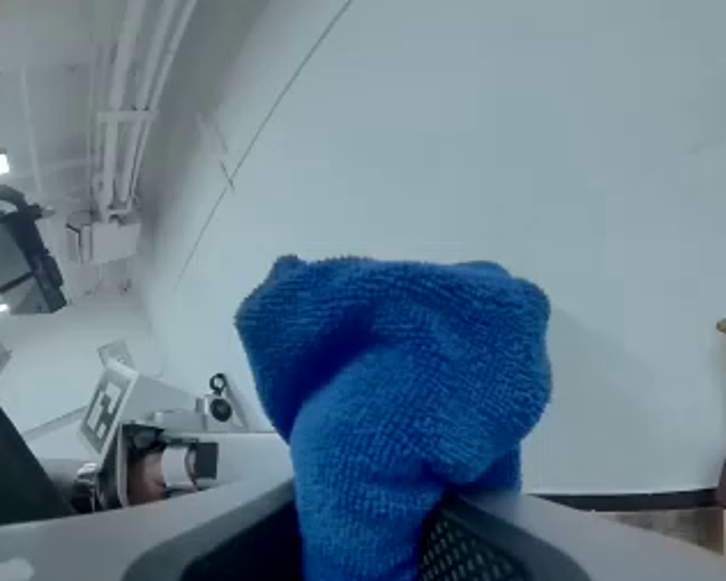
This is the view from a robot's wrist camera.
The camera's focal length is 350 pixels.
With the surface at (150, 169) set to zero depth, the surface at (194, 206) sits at -0.47 m.
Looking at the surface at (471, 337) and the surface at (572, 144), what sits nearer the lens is the surface at (471, 337).
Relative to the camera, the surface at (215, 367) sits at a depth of 3.31 m.
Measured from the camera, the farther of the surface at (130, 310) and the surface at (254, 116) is the surface at (130, 310).
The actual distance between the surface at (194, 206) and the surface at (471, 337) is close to 2.92 m.
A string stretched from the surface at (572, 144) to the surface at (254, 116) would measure 1.58 m.
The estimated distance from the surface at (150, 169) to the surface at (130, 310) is 2.79 m.
